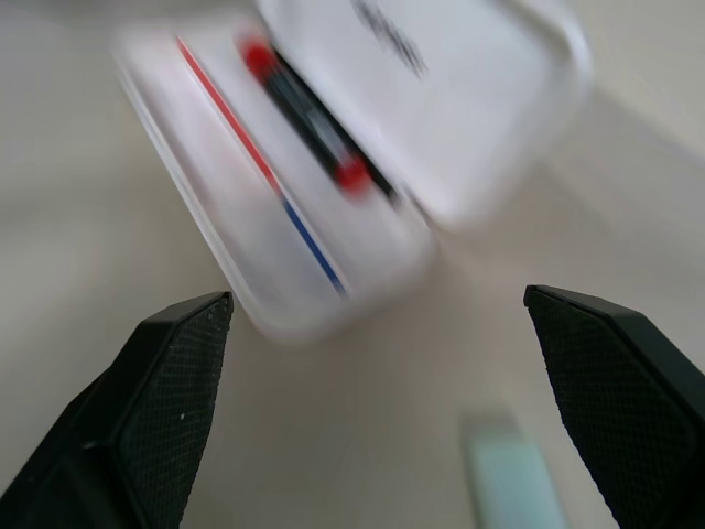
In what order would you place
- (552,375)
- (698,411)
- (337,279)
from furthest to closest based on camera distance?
1. (337,279)
2. (552,375)
3. (698,411)

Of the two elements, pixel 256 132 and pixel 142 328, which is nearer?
pixel 142 328

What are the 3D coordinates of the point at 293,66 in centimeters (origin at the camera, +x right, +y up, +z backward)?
(-3.0, 11.0, -24.2)

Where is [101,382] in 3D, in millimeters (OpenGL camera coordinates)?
(-35, -17, -62)

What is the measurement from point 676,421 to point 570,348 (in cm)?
2.6

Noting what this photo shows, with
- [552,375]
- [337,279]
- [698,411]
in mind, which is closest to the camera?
[698,411]

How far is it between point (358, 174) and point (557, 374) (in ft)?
0.47

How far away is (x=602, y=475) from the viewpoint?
0.07m

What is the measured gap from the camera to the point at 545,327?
95 mm

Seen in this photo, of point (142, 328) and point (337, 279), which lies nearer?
point (142, 328)

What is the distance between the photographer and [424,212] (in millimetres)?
206

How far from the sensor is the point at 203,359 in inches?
3.26

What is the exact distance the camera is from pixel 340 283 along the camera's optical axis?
0.18 metres

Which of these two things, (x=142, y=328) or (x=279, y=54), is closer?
(x=142, y=328)

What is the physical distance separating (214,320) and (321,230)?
11.2cm

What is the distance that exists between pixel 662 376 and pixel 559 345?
2.7cm

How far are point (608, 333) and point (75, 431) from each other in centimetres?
8.0

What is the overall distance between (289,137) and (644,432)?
0.654 ft

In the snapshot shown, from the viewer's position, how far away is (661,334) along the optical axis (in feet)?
0.22

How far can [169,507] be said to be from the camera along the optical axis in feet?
0.22

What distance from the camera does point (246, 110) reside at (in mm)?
232

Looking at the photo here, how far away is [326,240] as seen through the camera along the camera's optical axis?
7.74 inches

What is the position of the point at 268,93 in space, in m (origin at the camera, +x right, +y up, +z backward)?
(-0.043, 0.094, -0.238)
